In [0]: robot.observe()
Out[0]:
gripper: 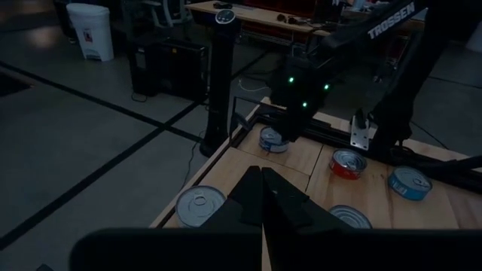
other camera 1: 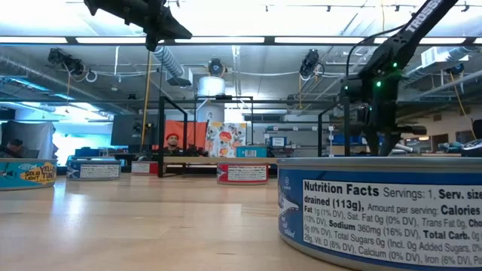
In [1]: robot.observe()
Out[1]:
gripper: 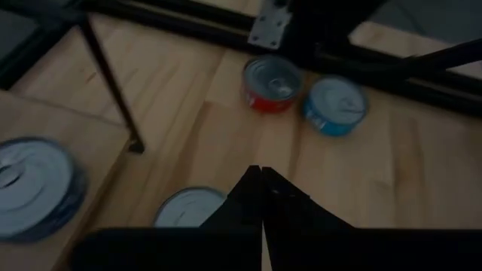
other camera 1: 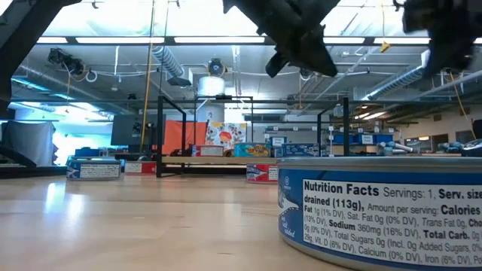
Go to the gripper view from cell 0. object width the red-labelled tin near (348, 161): 8cm
